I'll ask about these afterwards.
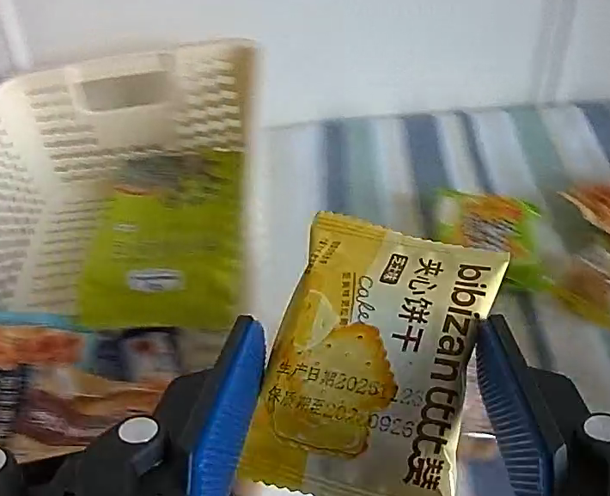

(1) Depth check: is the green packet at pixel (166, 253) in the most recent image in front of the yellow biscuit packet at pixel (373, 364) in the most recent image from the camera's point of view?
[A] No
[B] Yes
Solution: A
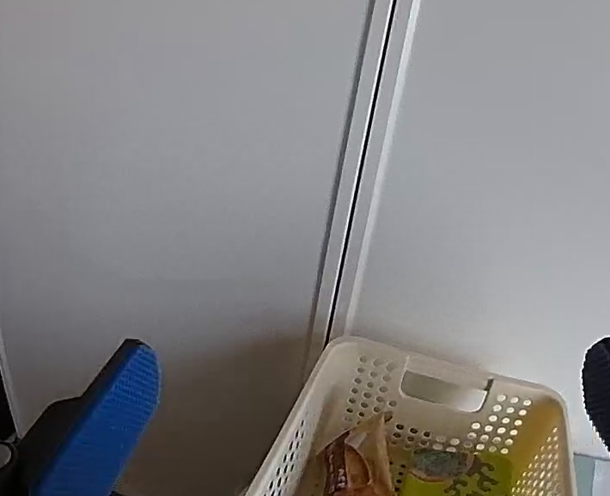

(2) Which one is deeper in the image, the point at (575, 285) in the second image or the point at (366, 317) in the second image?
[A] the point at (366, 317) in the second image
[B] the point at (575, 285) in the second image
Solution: A
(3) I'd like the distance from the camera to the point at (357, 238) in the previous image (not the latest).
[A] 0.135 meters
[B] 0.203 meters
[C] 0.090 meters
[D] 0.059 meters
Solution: A
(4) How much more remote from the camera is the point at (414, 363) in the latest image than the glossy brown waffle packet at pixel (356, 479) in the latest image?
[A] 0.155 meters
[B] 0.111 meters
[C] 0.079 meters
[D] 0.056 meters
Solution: D
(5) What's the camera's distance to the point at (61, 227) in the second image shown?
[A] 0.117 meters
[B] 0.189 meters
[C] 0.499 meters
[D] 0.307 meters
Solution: C
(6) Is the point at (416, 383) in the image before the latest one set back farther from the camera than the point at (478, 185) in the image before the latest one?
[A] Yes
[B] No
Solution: B
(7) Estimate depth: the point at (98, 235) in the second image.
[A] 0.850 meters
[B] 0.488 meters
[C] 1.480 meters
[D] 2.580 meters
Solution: B
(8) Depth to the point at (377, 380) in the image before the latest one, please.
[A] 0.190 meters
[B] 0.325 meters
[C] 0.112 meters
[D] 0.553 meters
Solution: C
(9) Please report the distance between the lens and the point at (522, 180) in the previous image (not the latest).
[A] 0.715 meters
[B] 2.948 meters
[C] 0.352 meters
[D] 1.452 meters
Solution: C
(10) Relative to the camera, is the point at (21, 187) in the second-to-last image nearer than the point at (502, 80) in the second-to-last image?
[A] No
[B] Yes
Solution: B
